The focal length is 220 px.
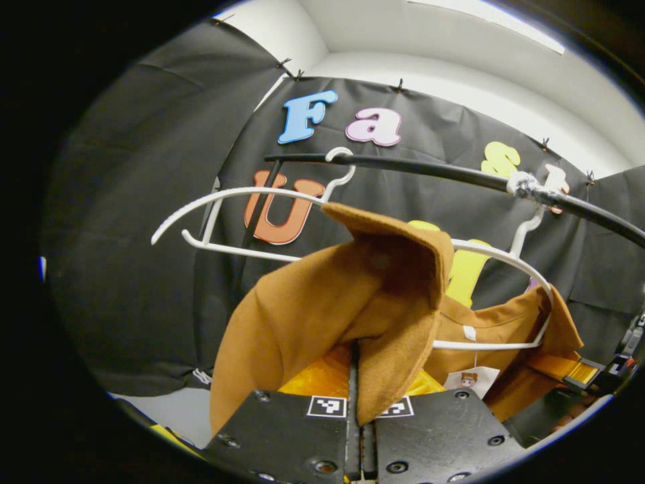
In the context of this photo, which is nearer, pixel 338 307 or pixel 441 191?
pixel 338 307

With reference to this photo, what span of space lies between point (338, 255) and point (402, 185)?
0.56 m

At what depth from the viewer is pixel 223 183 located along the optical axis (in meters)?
0.74

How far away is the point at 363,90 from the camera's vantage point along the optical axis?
2.106 ft

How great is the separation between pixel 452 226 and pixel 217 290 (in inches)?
33.84

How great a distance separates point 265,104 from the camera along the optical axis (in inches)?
28.58

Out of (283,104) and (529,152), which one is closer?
(529,152)

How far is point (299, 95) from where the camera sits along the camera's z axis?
0.71m

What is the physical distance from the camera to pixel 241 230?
2.377ft

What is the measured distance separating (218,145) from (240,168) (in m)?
0.15

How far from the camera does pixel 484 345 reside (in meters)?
0.12

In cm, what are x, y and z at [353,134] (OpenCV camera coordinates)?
(8.9, -41.6, 63.4)

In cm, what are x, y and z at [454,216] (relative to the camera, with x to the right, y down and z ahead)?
(38.9, -8.8, 53.8)

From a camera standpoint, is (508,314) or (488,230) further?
(488,230)

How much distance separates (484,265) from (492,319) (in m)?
0.49

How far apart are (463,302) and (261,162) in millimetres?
885

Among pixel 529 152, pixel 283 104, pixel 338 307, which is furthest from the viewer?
pixel 283 104

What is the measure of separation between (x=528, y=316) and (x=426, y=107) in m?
0.82

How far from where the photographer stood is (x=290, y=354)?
112 mm

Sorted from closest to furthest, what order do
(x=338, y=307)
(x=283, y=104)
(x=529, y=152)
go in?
(x=338, y=307) → (x=529, y=152) → (x=283, y=104)

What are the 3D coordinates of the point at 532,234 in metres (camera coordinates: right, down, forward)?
(0.675, -0.030, 0.435)

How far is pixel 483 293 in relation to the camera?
0.50 meters

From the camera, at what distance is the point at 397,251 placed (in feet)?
0.36
